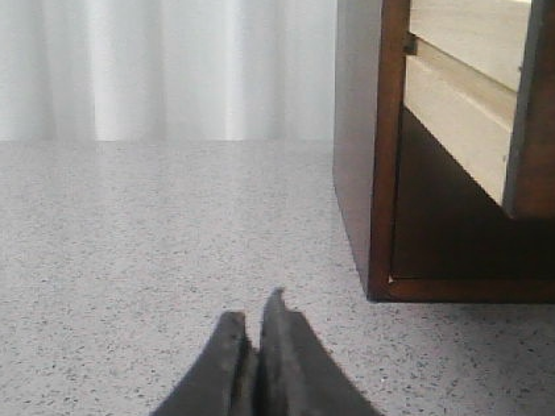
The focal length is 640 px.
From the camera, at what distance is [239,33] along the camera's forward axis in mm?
730

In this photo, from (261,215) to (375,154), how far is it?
0.615 feet

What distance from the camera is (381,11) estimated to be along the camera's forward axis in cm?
32.7

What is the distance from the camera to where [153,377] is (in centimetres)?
30.0

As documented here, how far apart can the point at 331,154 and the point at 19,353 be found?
457 mm

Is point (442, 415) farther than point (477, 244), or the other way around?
point (477, 244)

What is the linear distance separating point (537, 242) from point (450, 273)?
0.161 ft

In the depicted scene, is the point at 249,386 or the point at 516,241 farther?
the point at 516,241

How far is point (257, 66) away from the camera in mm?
745

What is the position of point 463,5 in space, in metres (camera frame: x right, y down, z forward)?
(0.070, -0.076, 0.247)

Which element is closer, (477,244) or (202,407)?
(202,407)

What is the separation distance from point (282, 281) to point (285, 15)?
0.42 meters

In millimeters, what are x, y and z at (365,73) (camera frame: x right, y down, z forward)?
(51, -78, 377)

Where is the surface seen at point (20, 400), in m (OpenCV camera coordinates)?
(-0.113, 0.085, 0.283)

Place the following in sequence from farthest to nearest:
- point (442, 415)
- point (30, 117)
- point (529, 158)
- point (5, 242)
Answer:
point (30, 117)
point (5, 242)
point (442, 415)
point (529, 158)

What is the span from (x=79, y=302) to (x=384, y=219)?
18.1cm

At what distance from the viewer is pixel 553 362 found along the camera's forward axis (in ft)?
1.02

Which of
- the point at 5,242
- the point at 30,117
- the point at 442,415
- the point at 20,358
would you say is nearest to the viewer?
the point at 442,415

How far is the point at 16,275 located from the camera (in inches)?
16.11

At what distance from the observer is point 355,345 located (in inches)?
12.86

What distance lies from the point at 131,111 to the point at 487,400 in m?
0.58

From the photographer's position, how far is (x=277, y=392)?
87 mm

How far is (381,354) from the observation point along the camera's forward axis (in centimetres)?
31.9
